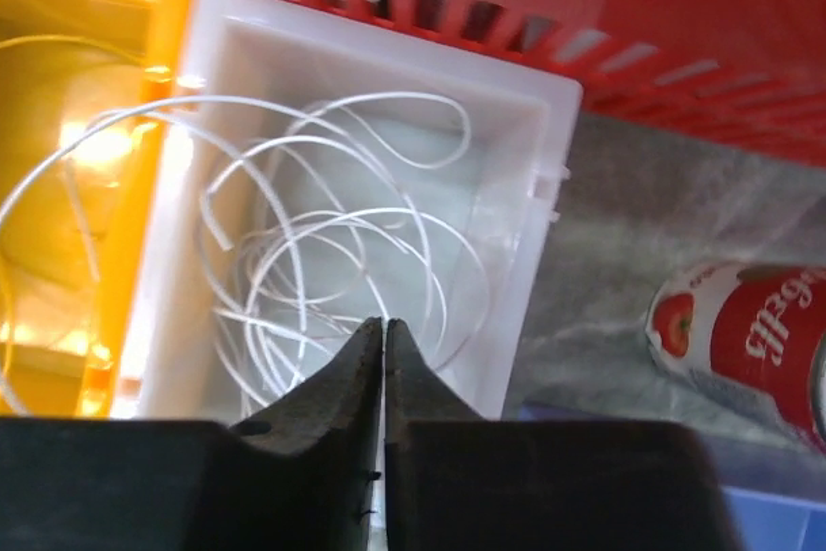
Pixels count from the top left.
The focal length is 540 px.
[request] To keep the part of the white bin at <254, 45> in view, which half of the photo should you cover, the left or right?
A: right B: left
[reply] A
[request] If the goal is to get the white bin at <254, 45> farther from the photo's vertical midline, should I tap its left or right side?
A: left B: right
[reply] B
